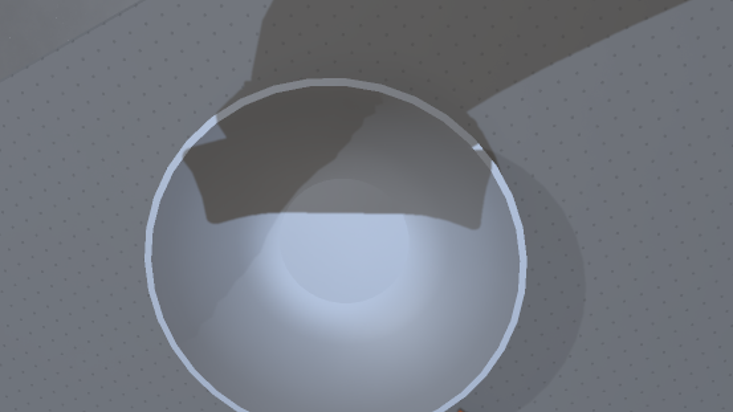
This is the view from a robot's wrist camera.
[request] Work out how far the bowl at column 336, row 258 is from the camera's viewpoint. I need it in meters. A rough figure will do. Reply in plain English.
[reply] The bowl at column 336, row 258 sits 0.28 meters from the camera.
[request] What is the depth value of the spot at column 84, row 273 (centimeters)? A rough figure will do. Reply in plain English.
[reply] Looking through the camera, the spot at column 84, row 273 is about 29 centimeters away.
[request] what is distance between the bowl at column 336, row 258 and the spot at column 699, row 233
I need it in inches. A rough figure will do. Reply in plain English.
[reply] Measured in 3D, the distance from the bowl at column 336, row 258 to the spot at column 699, row 233 is 8 inches.
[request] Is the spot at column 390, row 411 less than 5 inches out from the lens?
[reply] Nope.
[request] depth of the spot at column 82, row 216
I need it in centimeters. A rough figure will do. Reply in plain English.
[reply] In camera coordinates, the spot at column 82, row 216 has a depth of 28 centimeters.
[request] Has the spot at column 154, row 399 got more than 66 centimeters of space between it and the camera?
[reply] Nope.
